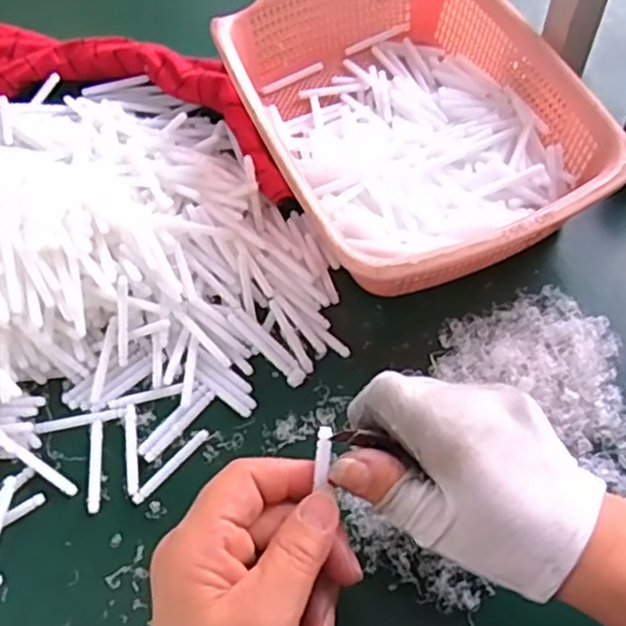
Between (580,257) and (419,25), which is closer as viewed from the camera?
(580,257)

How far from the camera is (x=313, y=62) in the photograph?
58.1 centimetres

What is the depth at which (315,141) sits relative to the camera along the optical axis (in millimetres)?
515

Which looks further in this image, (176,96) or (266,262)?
(176,96)

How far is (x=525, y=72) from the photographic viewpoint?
1.649 feet

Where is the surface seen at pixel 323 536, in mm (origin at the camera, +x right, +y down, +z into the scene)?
(4, 93, 273)

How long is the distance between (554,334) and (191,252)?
0.828ft

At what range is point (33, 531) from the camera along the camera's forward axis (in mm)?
398

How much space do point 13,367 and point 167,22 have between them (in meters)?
0.448

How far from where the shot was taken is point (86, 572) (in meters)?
0.383

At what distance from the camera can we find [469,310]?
1.500 ft

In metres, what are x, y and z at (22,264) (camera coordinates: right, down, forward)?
(-0.188, -0.031, 0.442)

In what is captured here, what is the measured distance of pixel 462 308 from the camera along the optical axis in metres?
0.458

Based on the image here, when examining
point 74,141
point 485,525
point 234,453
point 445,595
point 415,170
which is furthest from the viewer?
point 74,141

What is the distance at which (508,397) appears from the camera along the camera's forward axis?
30.3cm

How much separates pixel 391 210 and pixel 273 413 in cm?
15.7

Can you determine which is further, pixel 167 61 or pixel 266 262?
pixel 167 61

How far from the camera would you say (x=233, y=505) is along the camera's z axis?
0.273 meters

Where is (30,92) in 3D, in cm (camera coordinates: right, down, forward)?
(-23.8, -18.6, 58.2)

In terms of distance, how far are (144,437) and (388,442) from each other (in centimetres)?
18.9

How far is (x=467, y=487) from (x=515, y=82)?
0.359m

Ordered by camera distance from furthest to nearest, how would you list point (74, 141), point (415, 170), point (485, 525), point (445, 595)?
point (74, 141)
point (415, 170)
point (445, 595)
point (485, 525)

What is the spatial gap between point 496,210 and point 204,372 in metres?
0.229
